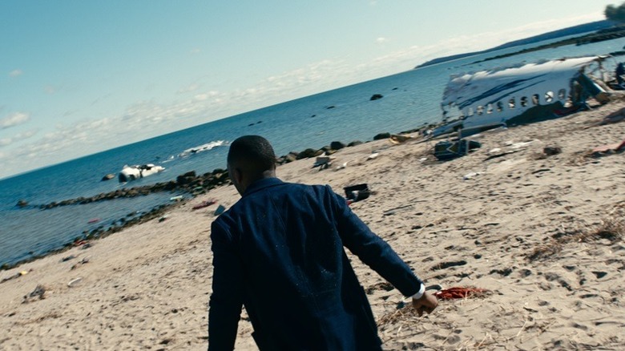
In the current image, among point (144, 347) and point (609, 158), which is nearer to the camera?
point (144, 347)

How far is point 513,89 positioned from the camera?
22422 millimetres

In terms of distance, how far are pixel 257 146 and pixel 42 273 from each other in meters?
19.4

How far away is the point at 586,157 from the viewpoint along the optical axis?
12.3 metres

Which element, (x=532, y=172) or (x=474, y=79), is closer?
(x=532, y=172)

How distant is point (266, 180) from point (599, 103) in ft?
72.1

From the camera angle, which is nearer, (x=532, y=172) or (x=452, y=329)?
(x=452, y=329)

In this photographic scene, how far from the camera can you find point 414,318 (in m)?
6.02

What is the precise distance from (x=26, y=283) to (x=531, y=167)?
16.2 metres

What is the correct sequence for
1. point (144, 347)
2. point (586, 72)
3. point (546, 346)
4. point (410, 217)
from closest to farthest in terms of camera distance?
point (546, 346), point (144, 347), point (410, 217), point (586, 72)

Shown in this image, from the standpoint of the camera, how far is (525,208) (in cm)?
928

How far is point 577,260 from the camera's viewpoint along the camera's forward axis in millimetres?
6379

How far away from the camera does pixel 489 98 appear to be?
23219 millimetres

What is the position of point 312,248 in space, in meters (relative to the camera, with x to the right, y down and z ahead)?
(0.00, 0.37, 2.83)

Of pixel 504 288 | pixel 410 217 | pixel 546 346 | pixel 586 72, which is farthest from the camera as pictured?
pixel 586 72

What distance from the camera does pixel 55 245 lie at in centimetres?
2795

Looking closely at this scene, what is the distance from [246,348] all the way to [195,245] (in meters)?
9.04

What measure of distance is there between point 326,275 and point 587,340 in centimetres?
291

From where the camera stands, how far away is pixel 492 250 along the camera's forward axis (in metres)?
7.68

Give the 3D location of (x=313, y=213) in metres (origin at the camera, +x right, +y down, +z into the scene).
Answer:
(0.01, 0.20, 2.85)

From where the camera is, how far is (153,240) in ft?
63.8

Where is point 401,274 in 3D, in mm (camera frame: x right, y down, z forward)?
(486, 543, 3037)

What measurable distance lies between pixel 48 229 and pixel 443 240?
3234 cm
